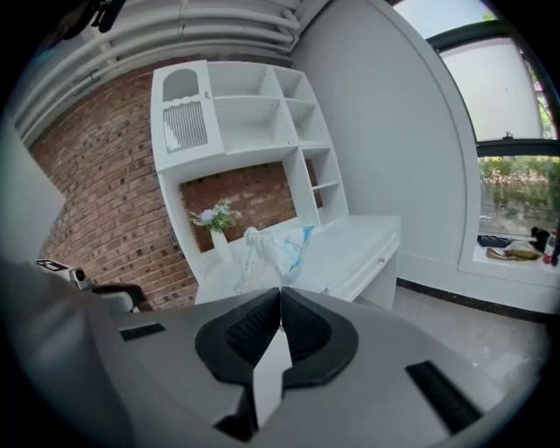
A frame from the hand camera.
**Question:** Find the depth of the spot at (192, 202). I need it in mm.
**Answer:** 735 millimetres

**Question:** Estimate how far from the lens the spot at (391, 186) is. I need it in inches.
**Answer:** 30.7 inches

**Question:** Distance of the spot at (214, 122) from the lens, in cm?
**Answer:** 47.5 centimetres

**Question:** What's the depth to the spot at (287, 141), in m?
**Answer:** 0.729 metres

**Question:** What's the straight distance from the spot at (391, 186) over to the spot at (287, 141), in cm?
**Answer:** 80.0 centimetres

